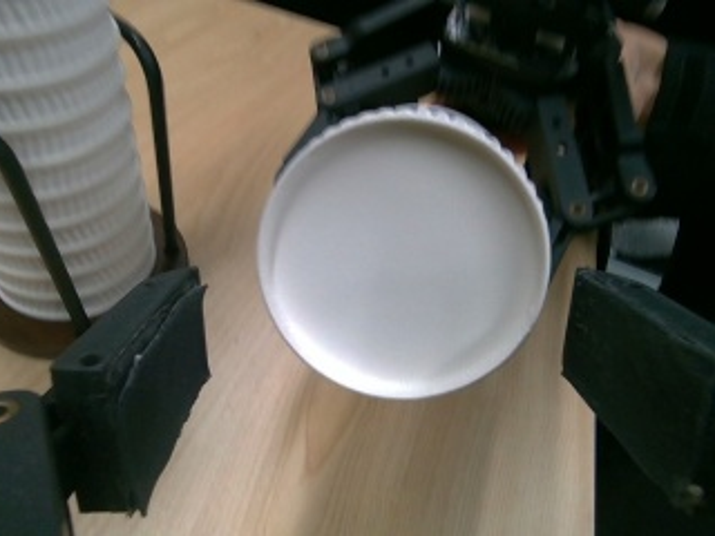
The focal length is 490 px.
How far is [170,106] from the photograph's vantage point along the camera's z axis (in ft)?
1.244

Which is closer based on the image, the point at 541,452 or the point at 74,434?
the point at 74,434

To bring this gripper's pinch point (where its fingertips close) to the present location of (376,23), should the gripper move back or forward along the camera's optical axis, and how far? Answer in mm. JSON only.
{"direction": "forward", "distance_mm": 73}

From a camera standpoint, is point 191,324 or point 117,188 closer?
point 191,324

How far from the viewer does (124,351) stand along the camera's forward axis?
0.220ft

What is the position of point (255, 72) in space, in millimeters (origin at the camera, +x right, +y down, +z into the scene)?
(-94, -180, 441)

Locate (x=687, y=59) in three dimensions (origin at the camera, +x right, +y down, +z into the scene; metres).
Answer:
(0.160, -0.102, 0.243)

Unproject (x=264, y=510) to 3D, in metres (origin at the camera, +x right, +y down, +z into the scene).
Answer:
(-0.039, 0.102, 0.200)

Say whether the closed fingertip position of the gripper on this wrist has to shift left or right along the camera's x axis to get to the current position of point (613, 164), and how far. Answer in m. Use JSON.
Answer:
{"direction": "right", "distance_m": 0.083}

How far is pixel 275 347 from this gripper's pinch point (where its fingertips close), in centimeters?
15.2

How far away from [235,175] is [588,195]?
0.801ft

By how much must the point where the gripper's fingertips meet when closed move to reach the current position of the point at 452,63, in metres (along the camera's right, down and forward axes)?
(0.031, -0.084, 0.069)

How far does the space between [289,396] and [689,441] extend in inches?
7.52

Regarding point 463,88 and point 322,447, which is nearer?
point 463,88

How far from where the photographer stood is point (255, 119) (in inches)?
15.38

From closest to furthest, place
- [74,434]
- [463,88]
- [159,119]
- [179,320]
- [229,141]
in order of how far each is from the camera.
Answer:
[74,434] → [179,320] → [463,88] → [159,119] → [229,141]

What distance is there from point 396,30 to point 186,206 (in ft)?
0.601

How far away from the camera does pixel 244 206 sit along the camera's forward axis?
1.053 feet

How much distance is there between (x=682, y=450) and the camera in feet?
0.225

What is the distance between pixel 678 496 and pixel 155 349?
0.079 meters

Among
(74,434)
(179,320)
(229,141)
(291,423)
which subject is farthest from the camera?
(229,141)

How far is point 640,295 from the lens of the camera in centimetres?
8.2

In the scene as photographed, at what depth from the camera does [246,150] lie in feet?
1.186

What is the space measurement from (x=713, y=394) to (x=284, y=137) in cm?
35.6

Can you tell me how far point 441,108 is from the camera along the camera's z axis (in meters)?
0.194

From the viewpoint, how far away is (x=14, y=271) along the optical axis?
20.1 cm

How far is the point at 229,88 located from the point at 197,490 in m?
0.332
